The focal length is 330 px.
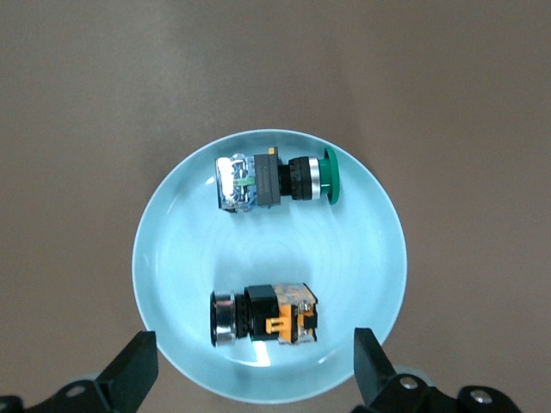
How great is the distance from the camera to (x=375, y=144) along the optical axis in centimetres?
24.5

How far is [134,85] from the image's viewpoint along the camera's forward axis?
0.236m

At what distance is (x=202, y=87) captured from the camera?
238 mm

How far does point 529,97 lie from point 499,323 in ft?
0.565

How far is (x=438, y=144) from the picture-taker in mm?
247

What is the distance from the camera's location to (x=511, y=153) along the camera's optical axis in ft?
0.820

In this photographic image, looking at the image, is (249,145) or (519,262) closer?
(249,145)

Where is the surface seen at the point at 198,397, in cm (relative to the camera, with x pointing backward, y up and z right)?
(-23.9, -13.5, -5.8)

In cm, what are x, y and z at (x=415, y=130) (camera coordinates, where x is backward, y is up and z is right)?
(-24.6, 5.9, 10.2)

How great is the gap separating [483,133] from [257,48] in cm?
17.9

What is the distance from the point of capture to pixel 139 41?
0.236m

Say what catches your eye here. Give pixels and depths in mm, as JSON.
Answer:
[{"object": "orange switch", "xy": [267, 315], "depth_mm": 205}]

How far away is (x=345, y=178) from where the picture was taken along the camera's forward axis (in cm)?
23.5

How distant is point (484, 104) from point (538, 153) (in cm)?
5.6

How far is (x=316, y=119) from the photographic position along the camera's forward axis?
0.242 meters

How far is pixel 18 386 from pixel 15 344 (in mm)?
29
